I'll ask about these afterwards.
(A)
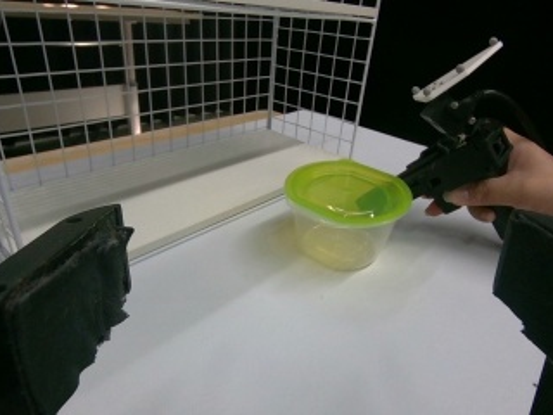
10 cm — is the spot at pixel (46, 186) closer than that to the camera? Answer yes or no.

No

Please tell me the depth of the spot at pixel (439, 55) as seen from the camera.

About 79.5 cm

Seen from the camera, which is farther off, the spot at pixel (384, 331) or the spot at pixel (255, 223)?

The spot at pixel (255, 223)

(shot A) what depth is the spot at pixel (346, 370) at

About 23.2 cm

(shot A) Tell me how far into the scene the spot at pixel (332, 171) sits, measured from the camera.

About 35.5 cm

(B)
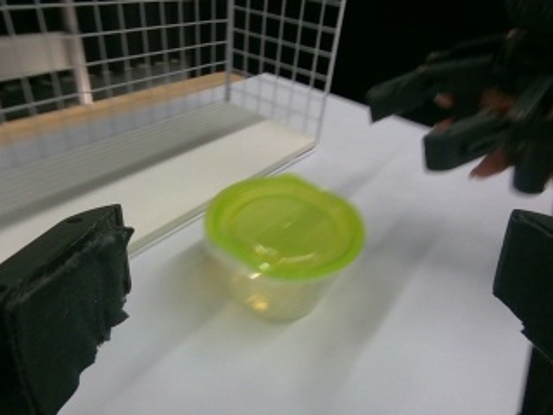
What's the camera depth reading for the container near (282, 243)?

About 24.4 cm

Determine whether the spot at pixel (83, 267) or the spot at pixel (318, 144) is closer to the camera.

The spot at pixel (83, 267)

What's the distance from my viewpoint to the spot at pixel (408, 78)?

About 26.4 cm

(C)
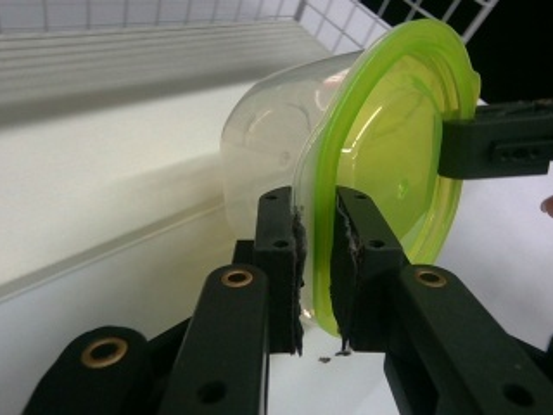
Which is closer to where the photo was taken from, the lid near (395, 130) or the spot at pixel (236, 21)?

The lid near (395, 130)

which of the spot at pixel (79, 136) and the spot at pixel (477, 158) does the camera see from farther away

The spot at pixel (79, 136)

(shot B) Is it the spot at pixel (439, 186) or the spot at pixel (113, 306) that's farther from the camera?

The spot at pixel (439, 186)

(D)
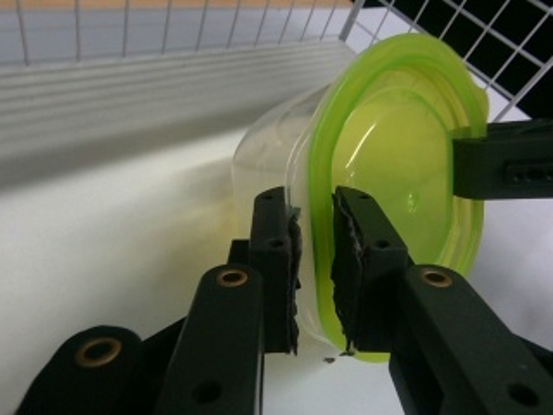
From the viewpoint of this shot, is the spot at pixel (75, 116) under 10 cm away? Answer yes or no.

No

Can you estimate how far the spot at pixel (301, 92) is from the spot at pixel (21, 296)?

About 20.6 cm

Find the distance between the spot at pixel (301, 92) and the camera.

About 26.4 cm

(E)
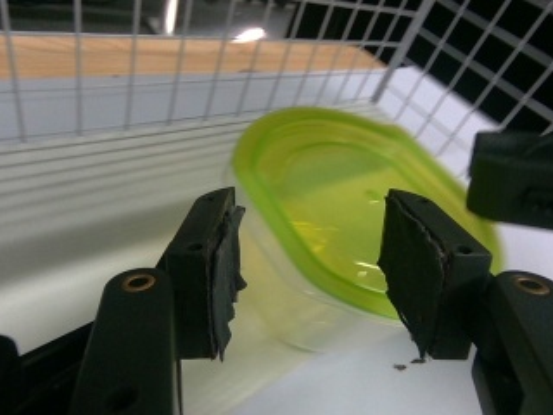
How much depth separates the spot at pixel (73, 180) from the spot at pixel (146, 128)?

About 4.3 cm

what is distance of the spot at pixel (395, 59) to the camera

About 32.1 cm

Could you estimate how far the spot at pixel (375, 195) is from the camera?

About 16.5 cm

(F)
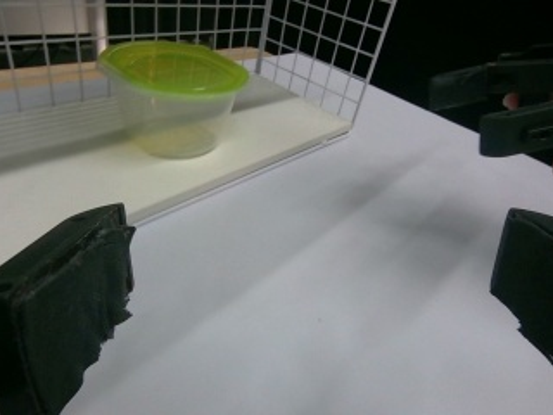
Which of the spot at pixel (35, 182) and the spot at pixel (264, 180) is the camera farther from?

The spot at pixel (264, 180)

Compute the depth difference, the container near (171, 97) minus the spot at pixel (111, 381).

About 7.7 cm

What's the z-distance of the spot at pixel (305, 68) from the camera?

About 60.5 cm

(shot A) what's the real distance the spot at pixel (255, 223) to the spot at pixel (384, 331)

About 16.3 cm

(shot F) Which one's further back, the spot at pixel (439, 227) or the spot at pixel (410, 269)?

The spot at pixel (439, 227)

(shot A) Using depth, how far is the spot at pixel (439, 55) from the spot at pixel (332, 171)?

About 60.4 cm

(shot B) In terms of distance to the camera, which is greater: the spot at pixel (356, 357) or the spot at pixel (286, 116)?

The spot at pixel (286, 116)

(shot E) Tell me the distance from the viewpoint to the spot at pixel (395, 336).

About 19.6 cm

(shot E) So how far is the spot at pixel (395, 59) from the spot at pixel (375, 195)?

About 20.7 cm

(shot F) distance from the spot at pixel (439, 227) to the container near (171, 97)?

About 24.2 cm

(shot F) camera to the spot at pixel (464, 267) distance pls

About 28.8 cm

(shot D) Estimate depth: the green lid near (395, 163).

About 14.8 cm

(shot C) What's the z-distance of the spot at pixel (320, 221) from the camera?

About 10.5 cm

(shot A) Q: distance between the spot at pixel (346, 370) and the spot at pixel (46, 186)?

About 32.9 cm

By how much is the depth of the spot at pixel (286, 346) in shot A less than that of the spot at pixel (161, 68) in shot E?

9.1 cm

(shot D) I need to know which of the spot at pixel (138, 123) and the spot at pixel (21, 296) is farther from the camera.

The spot at pixel (138, 123)

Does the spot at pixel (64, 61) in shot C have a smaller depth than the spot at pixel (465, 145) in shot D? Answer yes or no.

No

